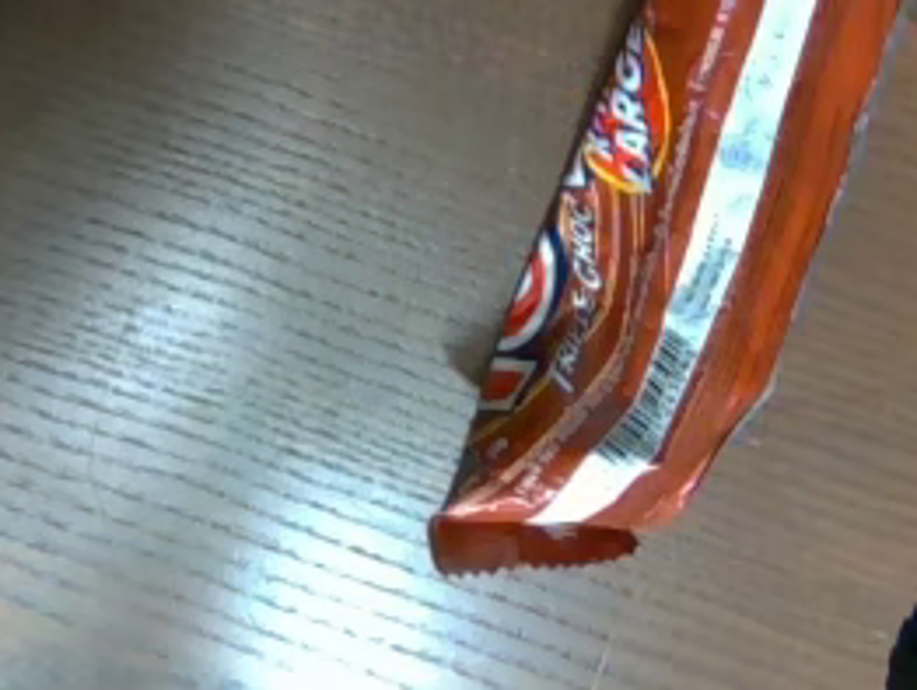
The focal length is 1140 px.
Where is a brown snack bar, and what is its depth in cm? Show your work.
Pixel: (659, 288)
Edge pixels: (601, 100), (839, 192)
Size in pixels = √((839 − 601)² + (192 − 100)²) = 255 px
True size ≈ 4.4 cm
Distance = focal length × true size / size in pixels = 1140 × 4.4 / 255 = 19.7 cm
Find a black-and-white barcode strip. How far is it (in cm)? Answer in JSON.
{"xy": [628, 450], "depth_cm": 20.9}
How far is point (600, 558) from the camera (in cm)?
23.2
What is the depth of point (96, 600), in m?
0.27
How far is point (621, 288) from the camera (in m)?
0.21
